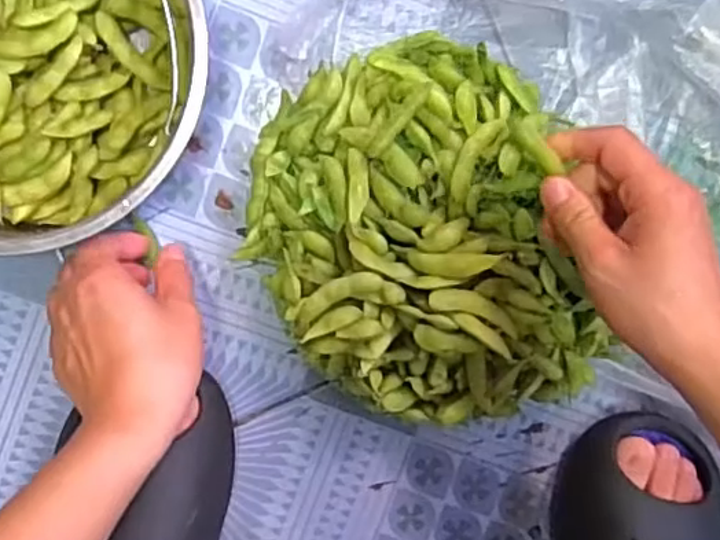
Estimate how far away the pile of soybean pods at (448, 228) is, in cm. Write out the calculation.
Endpoints: (424, 32), (426, 424)
Actual size ≈ 23.2 cm
Apparent size = √((426 - 424)² + (424 - 32)²) = 392 px
Focal length ≈ 770 px
Distance from the camera = focal length × actual size / apparent size = 770 × 23.2 / 392 = 45.6 cm
